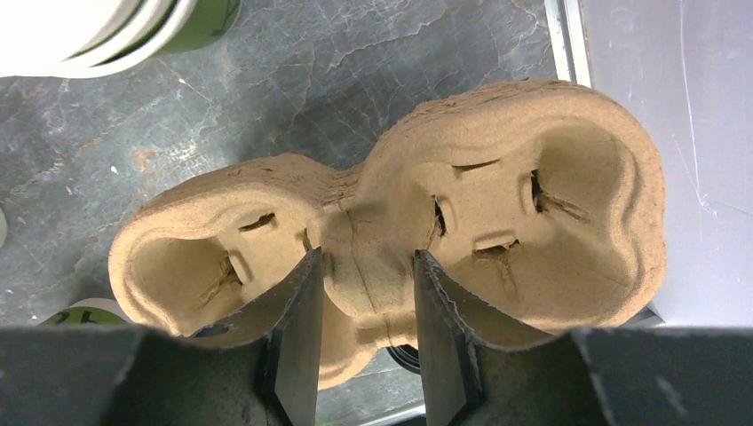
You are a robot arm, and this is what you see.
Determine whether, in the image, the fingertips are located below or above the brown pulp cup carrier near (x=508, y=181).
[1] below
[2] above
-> 1
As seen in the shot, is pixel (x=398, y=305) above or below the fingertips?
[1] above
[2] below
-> 2
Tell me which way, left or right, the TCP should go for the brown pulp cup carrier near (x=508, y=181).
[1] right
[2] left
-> 1
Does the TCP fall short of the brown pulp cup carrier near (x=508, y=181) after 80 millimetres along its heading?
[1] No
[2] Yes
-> 1
